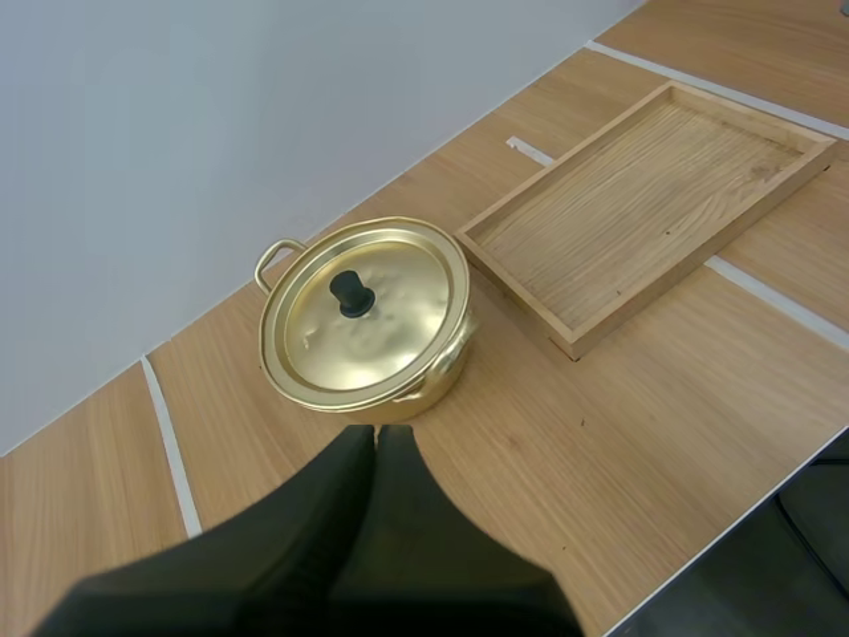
Teleop here, how wide is the black knob so I can set the jaws?
=> 3.3 cm.
How far is the golden pot at (x=365, y=319) to the wooden tray at (x=580, y=324)?
=> 16.0 cm.
What's the depth to the black knob?
=> 35.7 cm.
